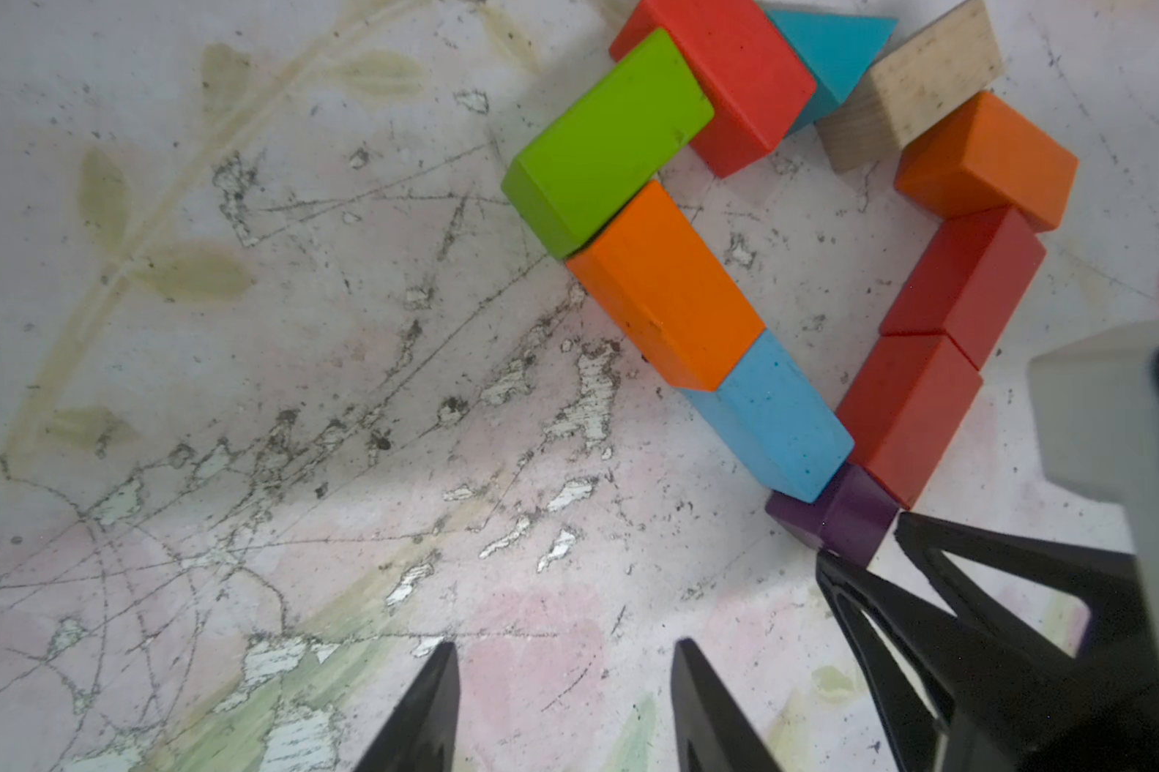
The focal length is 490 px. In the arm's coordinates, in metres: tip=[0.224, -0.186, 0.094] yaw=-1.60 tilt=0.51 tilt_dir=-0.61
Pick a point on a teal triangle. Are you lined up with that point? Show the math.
Teal triangle: at (831, 48)
Where the gripper would land: (498, 534)
Offset right in the image ≈ 0.107 m
Offset up in the image ≈ 0.154 m
Image right, in the arm's axes = (cos(yaw), sin(yaw)) = (cos(-1.60), sin(-1.60)) = (-0.029, -1.000)
Image up, in the arm's axes = (-sin(yaw), cos(yaw)) = (1.000, -0.029)
Move = offset right × image right + offset up × image up = 0.107 × (-0.029, -1.000) + 0.154 × (1.000, -0.029) = (0.151, -0.111) m
New position = tip + move = (0.224, -0.186) + (0.151, -0.111) = (0.375, -0.297) m
Length of the move = √(0.151² + (-0.111)²) = 0.187 m
Lined up (within 0.02 m)? 0.187 ≥ 0.02, so no
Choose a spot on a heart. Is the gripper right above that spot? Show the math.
Heart: at (778, 413)
Where the gripper would land: (498, 534)
Offset right in the image ≈ 0.092 m
Offset up in the image ≈ 0.040 m
Image right, in the arm's axes = (cos(yaw), sin(yaw)) = (cos(-1.60), sin(-1.60)) = (-0.029, -1.000)
Image up, in the arm's axes = (-sin(yaw), cos(yaw)) = (1.000, -0.029)
Move = offset right × image right + offset up × image up = 0.092 × (-0.029, -1.000) + 0.040 × (1.000, -0.029) = (0.037, -0.093) m
New position = tip + move = (0.224, -0.186) + (0.037, -0.093) = (0.261, -0.279) m
Length of the move = √(0.037² + (-0.093)²) = 0.100 m
Lined up (within 0.02 m)? 0.100 ≥ 0.02, so no
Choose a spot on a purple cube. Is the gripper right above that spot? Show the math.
Purple cube: at (843, 515)
Where the gripper would land: (498, 534)
Offset right in the image ≈ 0.121 m
Offset up in the image ≈ 0.005 m
Image right, in the arm's axes = (cos(yaw), sin(yaw)) = (cos(-1.60), sin(-1.60)) = (-0.029, -1.000)
Image up, in the arm's axes = (-sin(yaw), cos(yaw)) = (1.000, -0.029)
Move = offset right × image right + offset up × image up = 0.121 × (-0.029, -1.000) + 0.005 × (1.000, -0.029) = (0.001, -0.121) m
New position = tip + move = (0.224, -0.186) + (0.001, -0.121) = (0.225, -0.307) m
Length of the move = √(0.001² + (-0.121)²) = 0.121 m
Lined up (within 0.02 m)? 0.121 ≥ 0.02, so no
